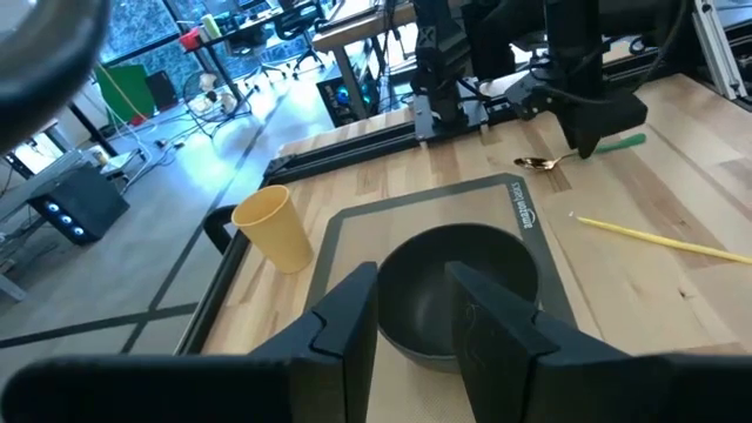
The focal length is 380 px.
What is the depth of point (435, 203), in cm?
55.5
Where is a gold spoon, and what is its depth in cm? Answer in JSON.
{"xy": [536, 163], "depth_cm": 54.2}
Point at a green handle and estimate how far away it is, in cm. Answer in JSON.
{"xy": [636, 140], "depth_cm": 51.2}
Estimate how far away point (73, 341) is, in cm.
205.5
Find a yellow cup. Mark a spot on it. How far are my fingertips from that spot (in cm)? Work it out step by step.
Where the fingertips would meet: at (414, 281), depth ≈ 11.0 cm
Yellow cup: at (264, 216), depth ≈ 52.6 cm
Forward = object depth - fingertip depth = 52.6 - 11.0 = 41.6 cm
Right of the fingertips ≈ -16.7 cm
Down from the fingertips ≈ -1.7 cm
Straight-line distance = √(forward² + right² + down²) = √(41.6² + (-16.7)² + (-1.7)²) = 44.9 cm
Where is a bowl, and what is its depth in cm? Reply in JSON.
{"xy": [414, 286], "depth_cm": 40.2}
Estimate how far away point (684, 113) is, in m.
0.522
